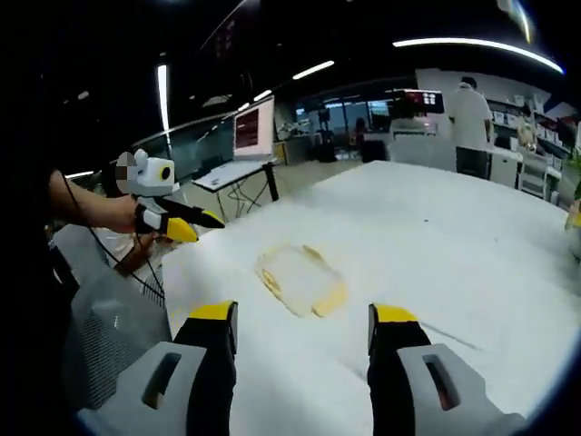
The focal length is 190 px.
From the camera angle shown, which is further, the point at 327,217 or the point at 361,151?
the point at 361,151

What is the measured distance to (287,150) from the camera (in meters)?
5.161

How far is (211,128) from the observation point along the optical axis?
462.8 centimetres

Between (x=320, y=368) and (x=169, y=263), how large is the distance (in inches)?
18.87

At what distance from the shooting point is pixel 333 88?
13.556 ft

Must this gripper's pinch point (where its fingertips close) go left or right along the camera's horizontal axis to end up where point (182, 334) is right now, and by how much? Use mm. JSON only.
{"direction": "left", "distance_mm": 64}

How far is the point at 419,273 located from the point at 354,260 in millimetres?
130

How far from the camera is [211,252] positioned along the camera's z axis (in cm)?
47.3

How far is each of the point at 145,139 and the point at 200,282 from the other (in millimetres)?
5800

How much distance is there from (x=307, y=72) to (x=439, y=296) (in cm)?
572.5

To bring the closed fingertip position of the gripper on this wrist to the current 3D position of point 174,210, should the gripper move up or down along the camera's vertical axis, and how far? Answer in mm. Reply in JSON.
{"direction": "up", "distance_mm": 75}

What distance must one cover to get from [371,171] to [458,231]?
1.990 feet

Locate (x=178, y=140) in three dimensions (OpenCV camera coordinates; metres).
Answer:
(-3.347, -2.288, 4.323)

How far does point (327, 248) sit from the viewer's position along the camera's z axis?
40.4 centimetres

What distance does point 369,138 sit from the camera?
420.2cm

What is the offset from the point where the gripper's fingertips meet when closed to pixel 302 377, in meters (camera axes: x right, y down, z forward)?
(-0.005, 0.132, 0.048)

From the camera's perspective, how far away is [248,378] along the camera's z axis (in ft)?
0.586

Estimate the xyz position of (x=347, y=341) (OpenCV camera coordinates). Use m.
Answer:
(0.065, 0.158, 0.210)

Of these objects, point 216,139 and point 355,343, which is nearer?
point 355,343

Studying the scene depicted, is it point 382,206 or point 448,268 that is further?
point 382,206

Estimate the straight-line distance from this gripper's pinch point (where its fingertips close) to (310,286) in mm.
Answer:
193

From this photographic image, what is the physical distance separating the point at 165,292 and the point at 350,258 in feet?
1.368

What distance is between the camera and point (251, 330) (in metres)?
0.251

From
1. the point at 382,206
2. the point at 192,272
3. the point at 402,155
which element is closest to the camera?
the point at 192,272

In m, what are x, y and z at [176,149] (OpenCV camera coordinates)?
(-3.395, -2.030, 4.374)

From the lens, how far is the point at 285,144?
5.093m

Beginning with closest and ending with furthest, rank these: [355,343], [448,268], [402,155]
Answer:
[355,343] < [448,268] < [402,155]
